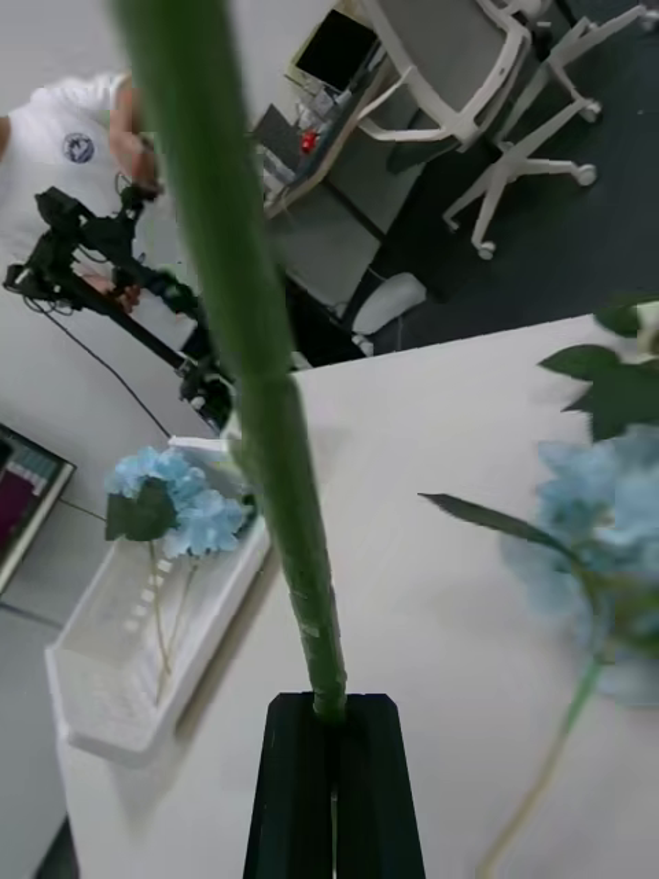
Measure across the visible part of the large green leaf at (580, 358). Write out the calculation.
Actual size ≈ 2.7 cm
Edges: (580, 345), (580, 378)
Apparent size = 378 − 345 = 33 px
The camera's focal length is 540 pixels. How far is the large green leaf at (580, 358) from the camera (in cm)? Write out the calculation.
Distance = focal length × actual size ÷ apparent size = 540 × 2.7 ÷ 33 = 44.2 cm
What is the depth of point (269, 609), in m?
0.615
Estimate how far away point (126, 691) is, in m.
0.731
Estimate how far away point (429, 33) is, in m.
1.719
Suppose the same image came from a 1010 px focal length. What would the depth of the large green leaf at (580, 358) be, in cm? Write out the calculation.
Distance = focal length × actual size ÷ apparent size = 1010 × 2.7 ÷ 33 = 82.6 cm
